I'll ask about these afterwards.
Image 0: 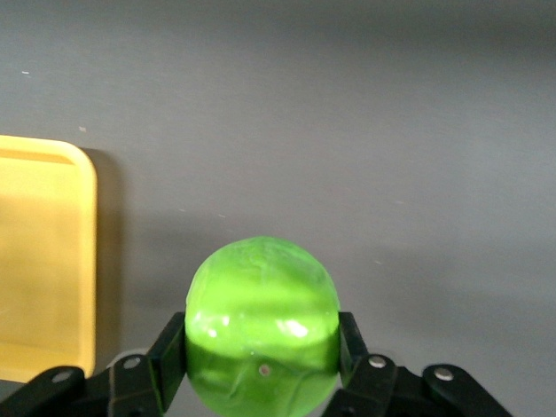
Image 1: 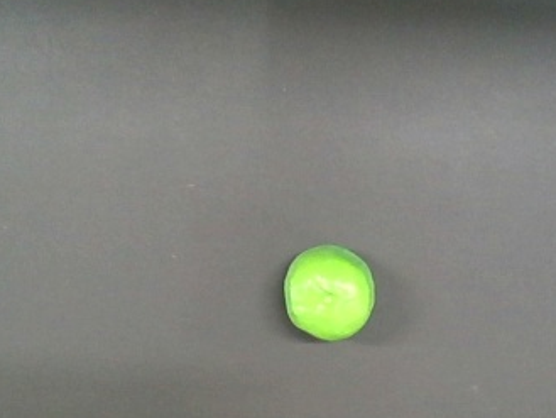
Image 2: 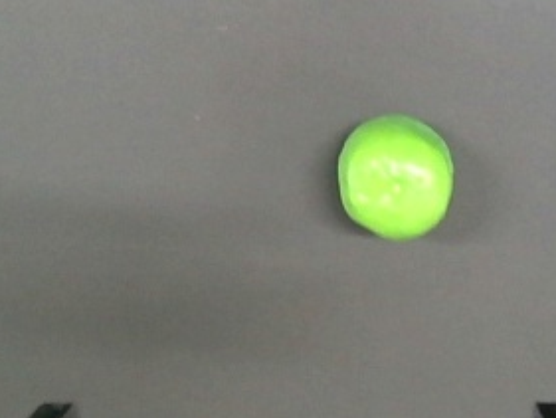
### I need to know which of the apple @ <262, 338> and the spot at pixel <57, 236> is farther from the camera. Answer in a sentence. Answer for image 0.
Out of the apple @ <262, 338> and the spot at pixel <57, 236>, the one further from the camera is the spot at pixel <57, 236>.

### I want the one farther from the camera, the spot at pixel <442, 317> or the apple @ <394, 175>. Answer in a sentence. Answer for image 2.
As for the spot at pixel <442, 317> and the apple @ <394, 175>, the farther away is the spot at pixel <442, 317>.

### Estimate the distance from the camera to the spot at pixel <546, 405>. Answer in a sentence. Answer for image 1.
The distance between the lens and the spot at pixel <546, 405> is 558 millimeters.

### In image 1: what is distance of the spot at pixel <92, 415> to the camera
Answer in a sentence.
The camera sees the spot at pixel <92, 415> at a depth of 596 millimeters.

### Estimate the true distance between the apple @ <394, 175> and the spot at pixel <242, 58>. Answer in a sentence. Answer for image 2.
The real-world distance between the apple @ <394, 175> and the spot at pixel <242, 58> is approximately 141 millimeters.

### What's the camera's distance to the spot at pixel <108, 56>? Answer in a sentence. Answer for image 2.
The depth at the spot at pixel <108, 56> is 535 millimeters.

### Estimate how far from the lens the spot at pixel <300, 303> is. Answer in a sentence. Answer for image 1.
The spot at pixel <300, 303> sits 512 millimeters from the camera.

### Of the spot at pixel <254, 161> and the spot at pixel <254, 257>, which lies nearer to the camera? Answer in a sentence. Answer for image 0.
In the depth comparison of the spot at pixel <254, 161> and the spot at pixel <254, 257>, the closer one is the spot at pixel <254, 257>.

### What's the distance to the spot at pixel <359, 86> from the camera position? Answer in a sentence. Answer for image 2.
The spot at pixel <359, 86> is at a depth of 518 millimeters.

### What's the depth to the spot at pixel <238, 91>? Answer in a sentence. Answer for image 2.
The spot at pixel <238, 91> lies at roughly 529 millimeters from the camera.

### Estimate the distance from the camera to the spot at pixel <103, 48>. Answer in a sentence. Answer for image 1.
From the look of it, the spot at pixel <103, 48> is 590 millimeters from the camera.

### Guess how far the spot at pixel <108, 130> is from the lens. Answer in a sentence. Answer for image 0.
Along the camera's viewing axis, the spot at pixel <108, 130> is 355 millimeters out.

